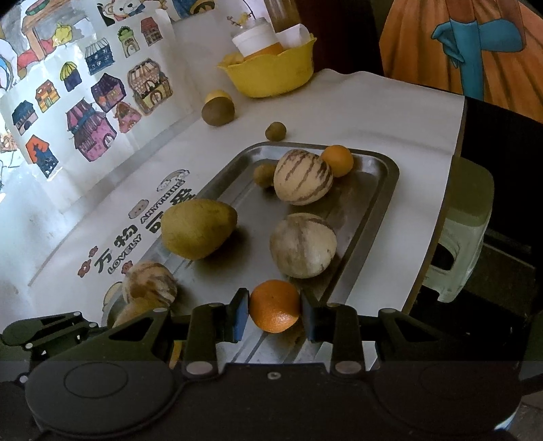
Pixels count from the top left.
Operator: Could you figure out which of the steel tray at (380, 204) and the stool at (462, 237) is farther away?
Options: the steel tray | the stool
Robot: the stool
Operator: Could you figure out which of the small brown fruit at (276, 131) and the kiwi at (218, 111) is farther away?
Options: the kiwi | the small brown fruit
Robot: the kiwi
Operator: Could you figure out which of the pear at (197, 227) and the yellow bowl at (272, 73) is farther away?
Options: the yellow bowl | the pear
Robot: the yellow bowl
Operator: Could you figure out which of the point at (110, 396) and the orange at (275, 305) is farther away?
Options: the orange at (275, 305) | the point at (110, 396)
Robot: the orange at (275, 305)
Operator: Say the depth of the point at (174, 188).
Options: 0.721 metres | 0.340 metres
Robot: 0.340 metres
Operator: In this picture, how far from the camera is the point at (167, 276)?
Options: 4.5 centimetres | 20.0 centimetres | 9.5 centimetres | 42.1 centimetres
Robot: 20.0 centimetres
